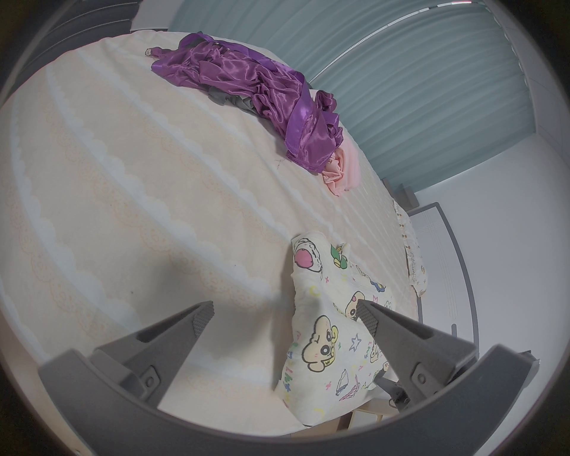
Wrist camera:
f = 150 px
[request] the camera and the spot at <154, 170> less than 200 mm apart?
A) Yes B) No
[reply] A
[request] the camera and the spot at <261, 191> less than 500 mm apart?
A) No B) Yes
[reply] B
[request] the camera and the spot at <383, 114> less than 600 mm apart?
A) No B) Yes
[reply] A
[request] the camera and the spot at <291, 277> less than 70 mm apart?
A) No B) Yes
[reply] A
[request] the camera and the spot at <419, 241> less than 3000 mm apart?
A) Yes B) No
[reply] A
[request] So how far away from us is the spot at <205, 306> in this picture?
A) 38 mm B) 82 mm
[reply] B
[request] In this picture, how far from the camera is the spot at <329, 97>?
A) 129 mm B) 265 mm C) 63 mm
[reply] B
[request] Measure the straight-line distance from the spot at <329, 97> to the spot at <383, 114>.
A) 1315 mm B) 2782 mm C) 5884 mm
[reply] A
